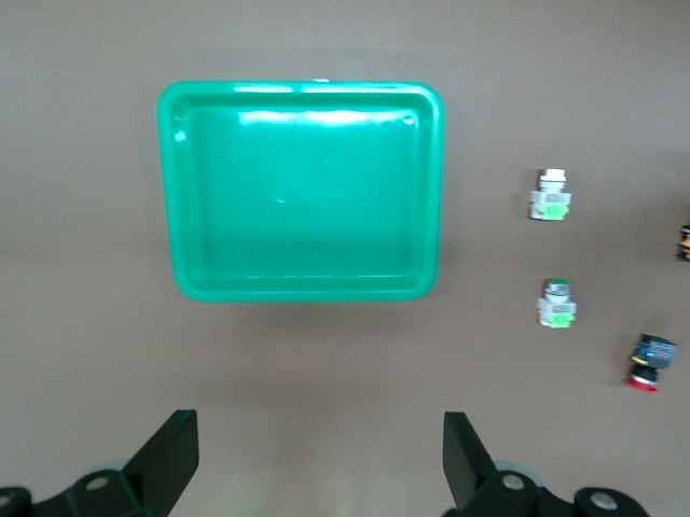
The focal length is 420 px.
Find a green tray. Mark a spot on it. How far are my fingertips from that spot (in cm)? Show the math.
Where the fingertips would meet: at (322, 421), depth ~ 16.4 cm
Green tray: at (303, 185), depth ~ 52.9 cm
Ahead = object depth - fingertip depth = 52.9 - 16.4 = 36.5 cm
Right of the fingertips ~ -4.6 cm
Down from the fingertips ~ -16.0 cm
Distance = sqrt(ahead**2 + right**2 + down**2) = sqrt(36.5**2 + (-4.6)**2 + (-16.0)**2) = 40.1 cm
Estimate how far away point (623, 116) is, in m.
0.52
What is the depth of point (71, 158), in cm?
51.3
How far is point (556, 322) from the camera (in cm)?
56.2
